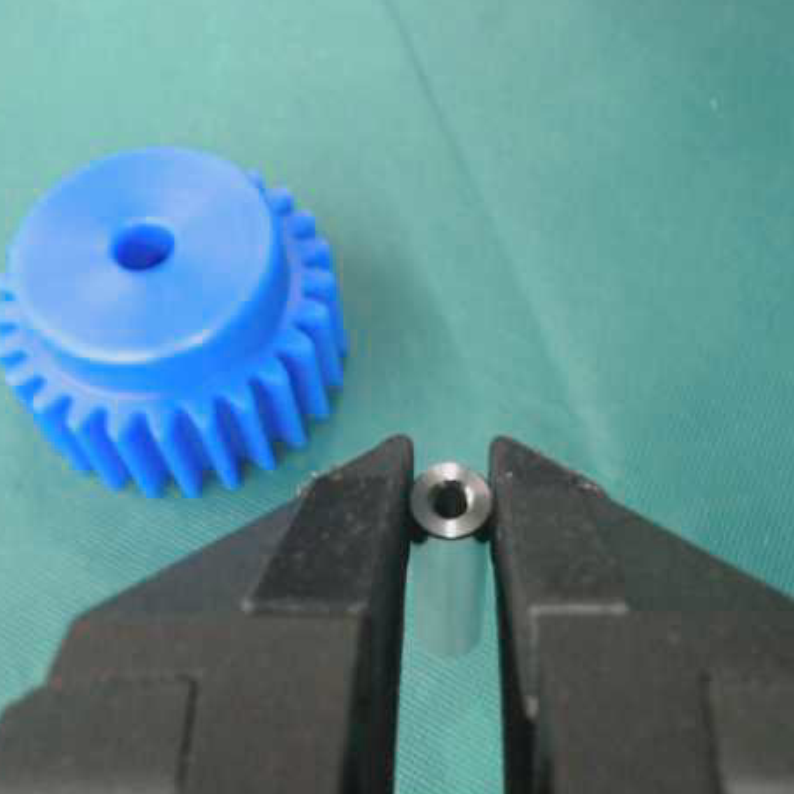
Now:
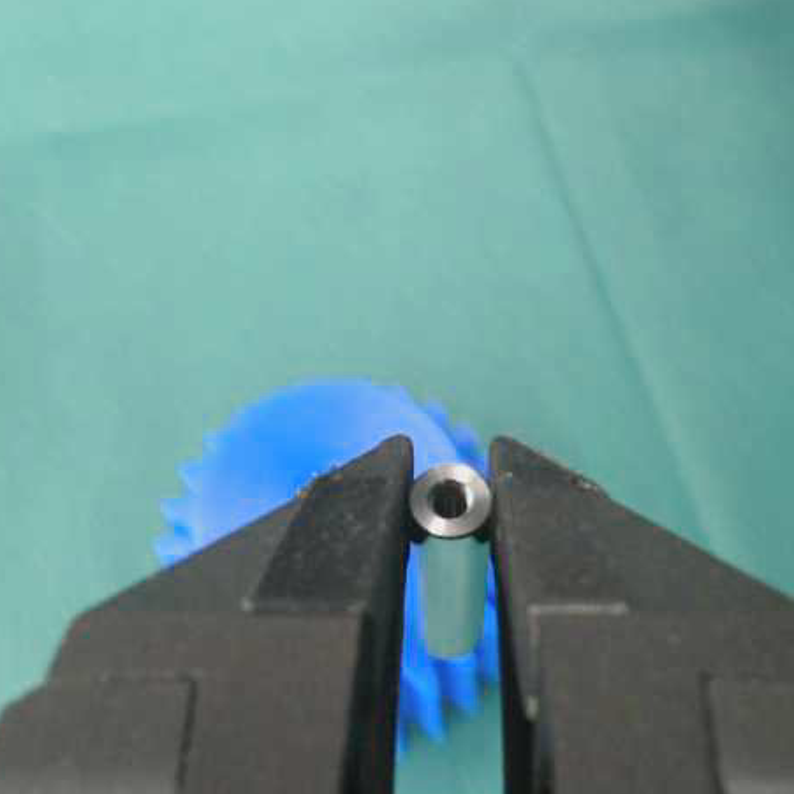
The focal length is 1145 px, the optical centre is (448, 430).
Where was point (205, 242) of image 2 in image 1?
[40, 68]
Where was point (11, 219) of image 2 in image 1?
out of view
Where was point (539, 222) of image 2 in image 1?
[362, 27]
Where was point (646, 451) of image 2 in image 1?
[467, 218]
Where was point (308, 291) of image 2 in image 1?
[142, 104]
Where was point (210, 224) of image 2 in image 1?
[44, 52]
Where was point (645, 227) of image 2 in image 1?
[463, 24]
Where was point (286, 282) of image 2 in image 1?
[120, 98]
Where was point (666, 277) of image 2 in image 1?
[484, 66]
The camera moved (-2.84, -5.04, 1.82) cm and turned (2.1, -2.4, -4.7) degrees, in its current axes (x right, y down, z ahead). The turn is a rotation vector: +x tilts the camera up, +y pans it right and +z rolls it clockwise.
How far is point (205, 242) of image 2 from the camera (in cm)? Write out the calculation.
Same point in image 1: (40, 68)
Lens distortion: small
With the camera's turn undone = (40, 68) rotated by (-2.1, 2.4, 4.7) degrees = (126, 89)
Shift in y = 89 - 242 = -153 px
Pixels from centre = 89 - 430 = -341 px
Depth = (focal length · move down - pixels from centre · move ahead) / shift = (1145 · (-5.04) - (-341) · 1.82) / (-153) = (-5770.8 - (-620.62)) / (-153) = -5150.18 / (-153) = 33.7 cm
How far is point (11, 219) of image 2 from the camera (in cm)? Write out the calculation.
Same point in image 1: out of view, so can't triangulate
Estimated depth ≈ 34.2 cm
